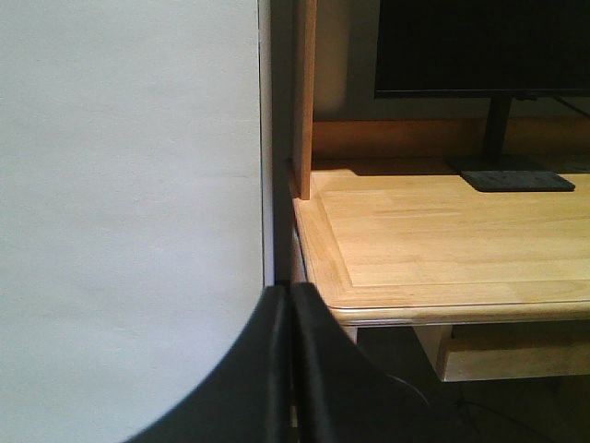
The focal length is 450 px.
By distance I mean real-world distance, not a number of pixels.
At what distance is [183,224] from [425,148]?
1.701 feet

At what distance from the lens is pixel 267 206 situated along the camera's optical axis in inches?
30.40

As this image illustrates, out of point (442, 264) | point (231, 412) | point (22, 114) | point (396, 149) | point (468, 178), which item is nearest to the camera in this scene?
point (231, 412)

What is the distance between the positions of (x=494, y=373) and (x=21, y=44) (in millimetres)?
756

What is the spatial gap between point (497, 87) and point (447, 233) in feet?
0.960

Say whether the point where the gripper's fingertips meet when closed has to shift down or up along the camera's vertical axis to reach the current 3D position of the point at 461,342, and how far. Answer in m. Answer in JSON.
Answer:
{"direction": "down", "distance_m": 0.134}

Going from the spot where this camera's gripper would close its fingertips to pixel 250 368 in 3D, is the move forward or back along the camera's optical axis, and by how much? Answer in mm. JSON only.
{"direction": "back", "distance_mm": 42}

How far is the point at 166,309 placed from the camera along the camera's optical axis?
0.835 m

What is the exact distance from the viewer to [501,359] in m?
0.536

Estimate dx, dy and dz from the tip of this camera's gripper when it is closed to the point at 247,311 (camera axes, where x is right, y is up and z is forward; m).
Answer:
(-0.070, -0.174, 0.727)

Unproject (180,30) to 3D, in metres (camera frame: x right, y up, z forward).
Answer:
(-0.133, 0.216, 0.583)

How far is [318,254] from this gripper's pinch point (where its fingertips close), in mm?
478

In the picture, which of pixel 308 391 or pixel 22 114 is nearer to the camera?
pixel 308 391

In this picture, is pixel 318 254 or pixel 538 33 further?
pixel 538 33

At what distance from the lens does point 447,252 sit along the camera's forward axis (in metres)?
0.603

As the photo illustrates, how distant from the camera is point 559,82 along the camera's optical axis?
78.4cm

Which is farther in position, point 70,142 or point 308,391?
point 70,142

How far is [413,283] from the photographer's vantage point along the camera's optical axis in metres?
0.533

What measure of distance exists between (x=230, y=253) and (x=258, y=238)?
0.183ft

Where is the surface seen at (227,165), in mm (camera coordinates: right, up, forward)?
(-93, 58, 734)

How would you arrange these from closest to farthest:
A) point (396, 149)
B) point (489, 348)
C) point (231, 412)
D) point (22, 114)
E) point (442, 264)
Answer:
point (231, 412) < point (489, 348) < point (442, 264) < point (22, 114) < point (396, 149)

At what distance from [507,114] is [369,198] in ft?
1.132

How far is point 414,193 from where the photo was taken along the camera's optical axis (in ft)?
2.532

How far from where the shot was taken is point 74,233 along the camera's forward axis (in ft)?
2.515

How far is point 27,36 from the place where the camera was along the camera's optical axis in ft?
2.106

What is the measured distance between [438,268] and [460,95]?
0.352m

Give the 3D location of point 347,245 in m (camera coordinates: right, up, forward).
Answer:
(0.084, -0.059, 0.618)
